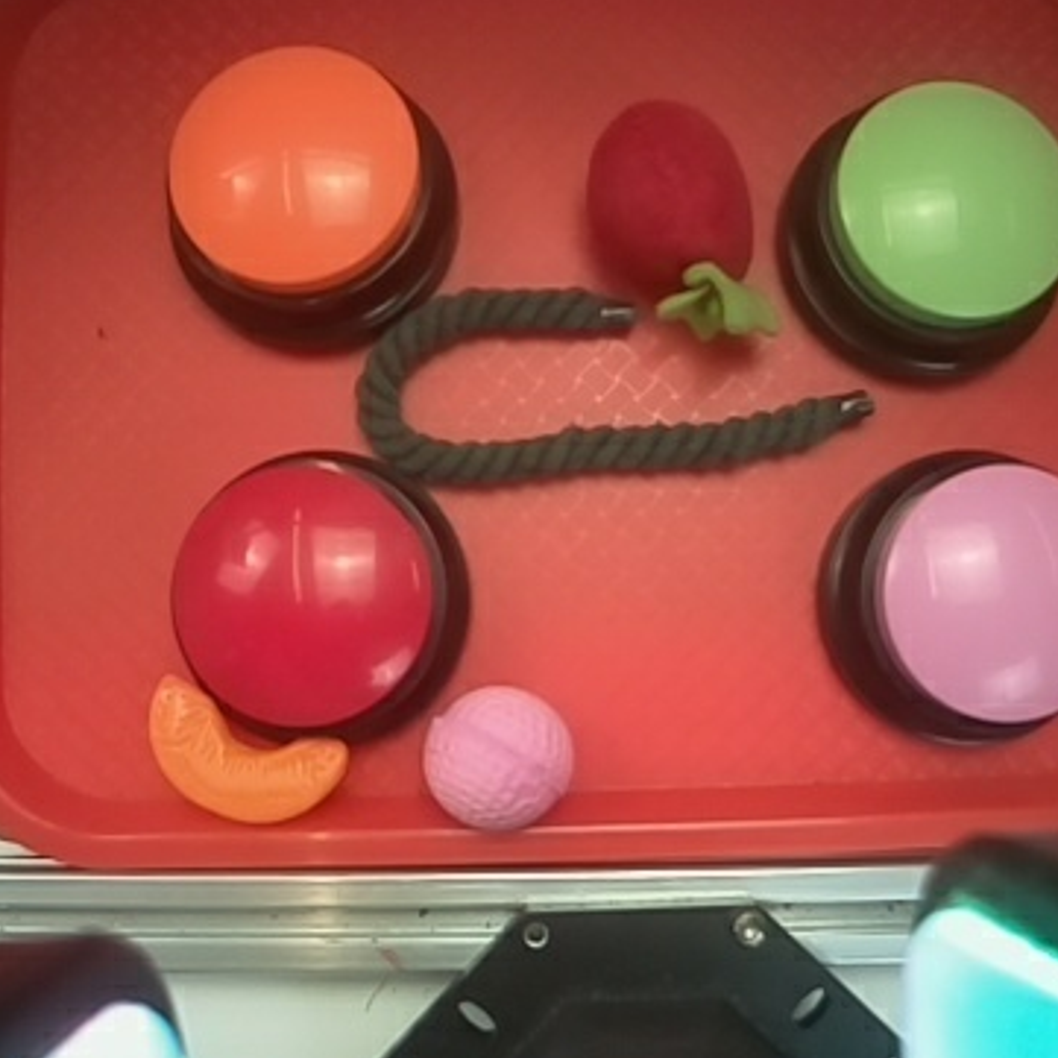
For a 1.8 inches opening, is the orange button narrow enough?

No

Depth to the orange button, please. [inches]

The orange button appears at a camera distance of 10.2 inches.

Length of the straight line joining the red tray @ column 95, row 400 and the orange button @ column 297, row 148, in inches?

The distance from the red tray @ column 95, row 400 to the orange button @ column 297, row 148 is 3.9 inches.

